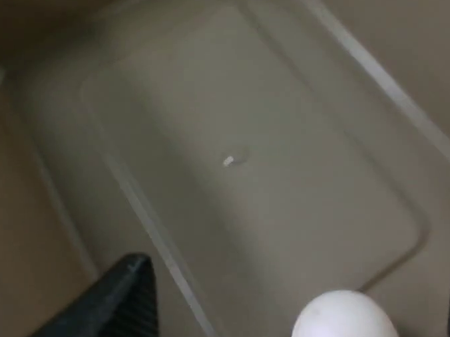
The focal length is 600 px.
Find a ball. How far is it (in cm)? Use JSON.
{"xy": [344, 332], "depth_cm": 20.5}
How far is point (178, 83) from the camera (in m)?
0.308
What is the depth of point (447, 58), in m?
0.256
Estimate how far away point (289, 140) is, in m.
0.287
